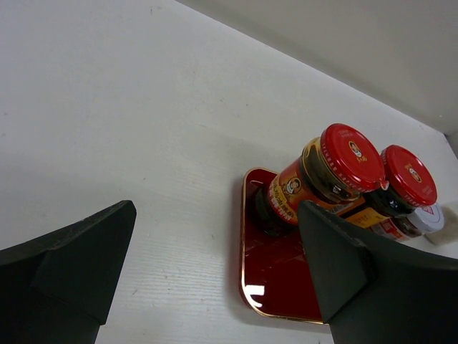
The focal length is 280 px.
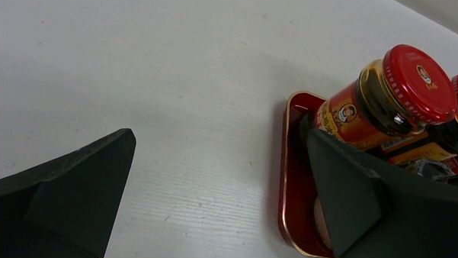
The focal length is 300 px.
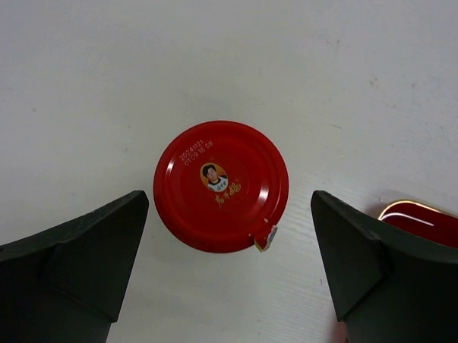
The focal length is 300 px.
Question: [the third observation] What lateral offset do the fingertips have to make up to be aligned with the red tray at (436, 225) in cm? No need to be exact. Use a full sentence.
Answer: To be in line with the red tray at (436, 225), the fingertips should slide 19 centimetres right.

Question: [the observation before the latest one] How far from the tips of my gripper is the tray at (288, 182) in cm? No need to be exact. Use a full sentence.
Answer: Measured at the fingertips, my distance to the tray at (288, 182) is 16 centimetres.

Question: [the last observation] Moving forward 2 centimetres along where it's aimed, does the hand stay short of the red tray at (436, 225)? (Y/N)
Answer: Y

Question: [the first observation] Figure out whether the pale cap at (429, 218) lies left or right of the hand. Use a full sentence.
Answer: To center on the pale cap at (429, 218), the arm must translate right.

